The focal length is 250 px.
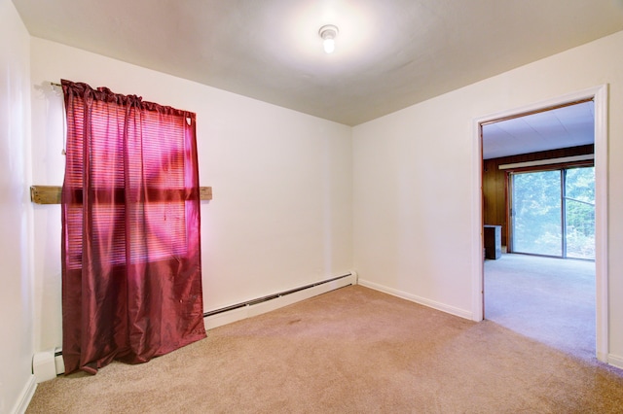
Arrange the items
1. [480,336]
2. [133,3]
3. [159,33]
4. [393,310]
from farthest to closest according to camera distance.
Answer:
[393,310] → [480,336] → [159,33] → [133,3]

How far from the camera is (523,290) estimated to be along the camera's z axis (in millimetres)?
3527

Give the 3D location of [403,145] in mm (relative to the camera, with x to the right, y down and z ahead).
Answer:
(1155, -776, 3182)

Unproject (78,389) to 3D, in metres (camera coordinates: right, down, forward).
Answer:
(-1.53, 1.19, 1.66)

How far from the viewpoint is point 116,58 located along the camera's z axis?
6.67 ft

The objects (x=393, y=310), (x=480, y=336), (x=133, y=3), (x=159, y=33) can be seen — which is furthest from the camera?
(x=393, y=310)

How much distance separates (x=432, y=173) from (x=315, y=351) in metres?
2.23

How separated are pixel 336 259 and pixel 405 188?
4.53 ft

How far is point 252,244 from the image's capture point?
282cm

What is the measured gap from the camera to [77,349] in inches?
71.7

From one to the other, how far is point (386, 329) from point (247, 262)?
1.57m

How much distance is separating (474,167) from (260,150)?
89.4 inches

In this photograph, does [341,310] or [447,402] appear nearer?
[447,402]

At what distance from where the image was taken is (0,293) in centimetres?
132

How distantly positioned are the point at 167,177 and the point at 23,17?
1.24 meters

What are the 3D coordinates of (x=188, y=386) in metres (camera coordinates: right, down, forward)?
(-0.82, 1.19, 1.69)

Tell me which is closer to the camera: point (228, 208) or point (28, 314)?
point (28, 314)

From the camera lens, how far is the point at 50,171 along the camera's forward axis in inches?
71.4

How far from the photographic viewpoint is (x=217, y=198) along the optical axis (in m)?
2.57

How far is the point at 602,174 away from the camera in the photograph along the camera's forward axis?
1871 millimetres

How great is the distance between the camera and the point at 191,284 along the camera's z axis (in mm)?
2277

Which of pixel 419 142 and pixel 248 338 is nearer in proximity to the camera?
pixel 248 338

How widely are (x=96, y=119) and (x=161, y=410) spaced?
203 centimetres
